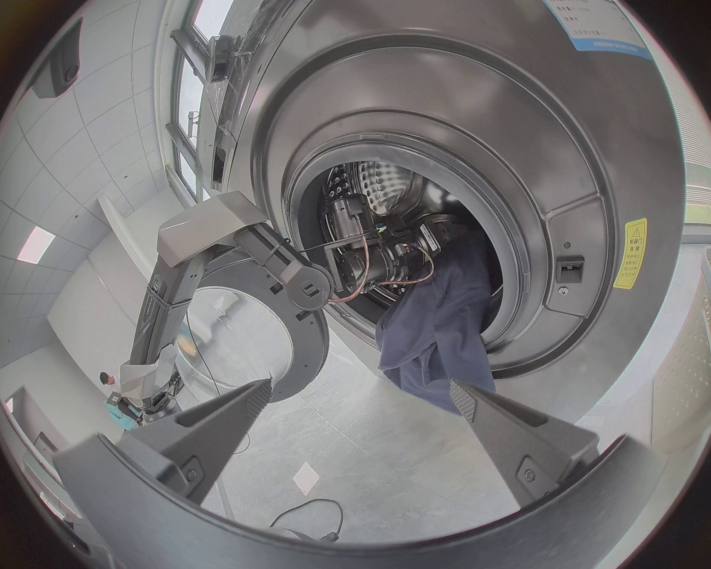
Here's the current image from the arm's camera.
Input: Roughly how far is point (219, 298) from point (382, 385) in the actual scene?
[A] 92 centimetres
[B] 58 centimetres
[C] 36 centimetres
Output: [B] 58 centimetres
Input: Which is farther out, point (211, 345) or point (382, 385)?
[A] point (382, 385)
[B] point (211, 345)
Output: [A] point (382, 385)
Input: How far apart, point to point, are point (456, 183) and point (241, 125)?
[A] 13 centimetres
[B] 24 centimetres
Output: [B] 24 centimetres
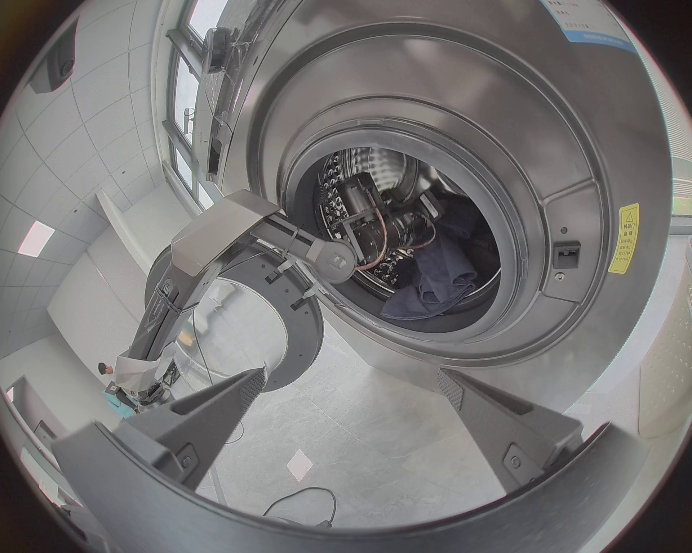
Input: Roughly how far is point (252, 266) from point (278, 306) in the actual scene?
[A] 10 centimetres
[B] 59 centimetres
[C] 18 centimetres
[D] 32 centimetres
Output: [A] 10 centimetres
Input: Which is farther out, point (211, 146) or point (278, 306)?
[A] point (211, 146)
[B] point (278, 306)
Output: [B] point (278, 306)
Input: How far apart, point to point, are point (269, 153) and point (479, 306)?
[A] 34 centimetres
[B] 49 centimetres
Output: [A] 34 centimetres
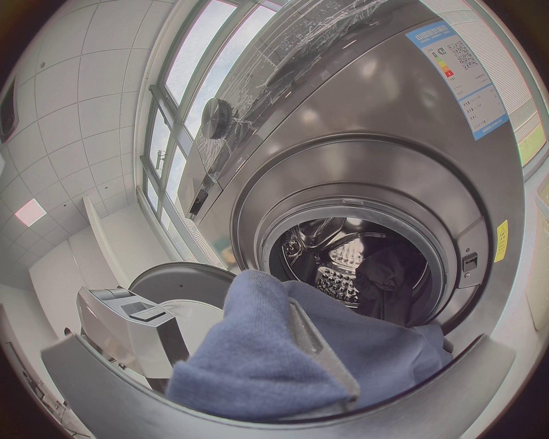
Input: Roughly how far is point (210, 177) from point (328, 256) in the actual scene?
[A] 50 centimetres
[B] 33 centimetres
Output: [A] 50 centimetres
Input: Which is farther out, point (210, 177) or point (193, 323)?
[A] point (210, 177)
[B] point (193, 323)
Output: [B] point (193, 323)
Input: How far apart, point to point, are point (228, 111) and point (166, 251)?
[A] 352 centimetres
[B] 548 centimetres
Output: [A] 352 centimetres
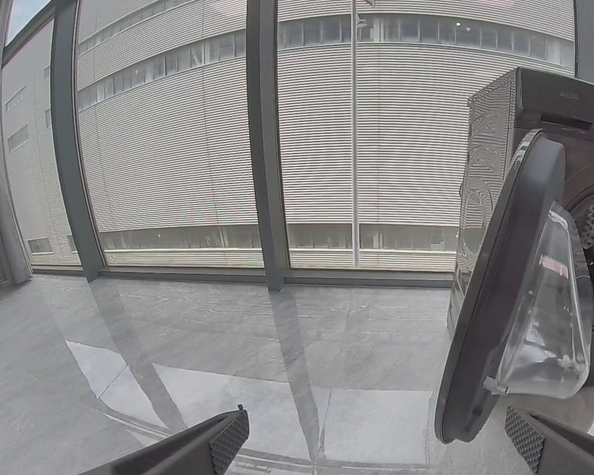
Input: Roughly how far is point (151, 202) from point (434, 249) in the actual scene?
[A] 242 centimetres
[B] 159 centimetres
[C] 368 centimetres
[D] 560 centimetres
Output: [B] 159 centimetres
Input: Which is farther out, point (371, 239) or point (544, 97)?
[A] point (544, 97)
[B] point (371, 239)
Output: [B] point (371, 239)
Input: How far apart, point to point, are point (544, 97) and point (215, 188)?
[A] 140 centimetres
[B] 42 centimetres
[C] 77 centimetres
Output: [A] 140 centimetres
